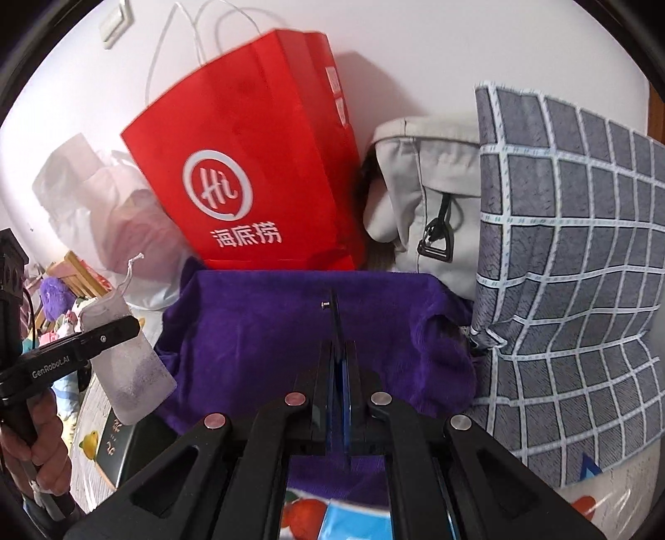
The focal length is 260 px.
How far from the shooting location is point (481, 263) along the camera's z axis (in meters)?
0.15

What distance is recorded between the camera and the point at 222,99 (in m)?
0.15

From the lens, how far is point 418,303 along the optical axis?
0.746ft

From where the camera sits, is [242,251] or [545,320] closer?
[545,320]

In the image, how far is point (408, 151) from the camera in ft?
0.60

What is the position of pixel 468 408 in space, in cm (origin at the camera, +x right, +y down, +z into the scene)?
(9.8, 9.4, 15.8)

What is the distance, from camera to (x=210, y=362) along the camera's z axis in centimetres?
27.4

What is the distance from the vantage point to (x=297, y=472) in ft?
0.53

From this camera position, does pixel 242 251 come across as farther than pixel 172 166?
Yes

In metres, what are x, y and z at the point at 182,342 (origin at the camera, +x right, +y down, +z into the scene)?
(-0.210, 0.080, 0.294)

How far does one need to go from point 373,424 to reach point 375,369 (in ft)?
0.52

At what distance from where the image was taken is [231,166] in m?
0.20

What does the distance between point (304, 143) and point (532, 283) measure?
199 millimetres

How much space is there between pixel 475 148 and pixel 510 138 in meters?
0.05

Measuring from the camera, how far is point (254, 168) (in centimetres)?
20.0

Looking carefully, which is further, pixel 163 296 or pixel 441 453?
pixel 163 296

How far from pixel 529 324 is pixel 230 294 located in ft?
1.11
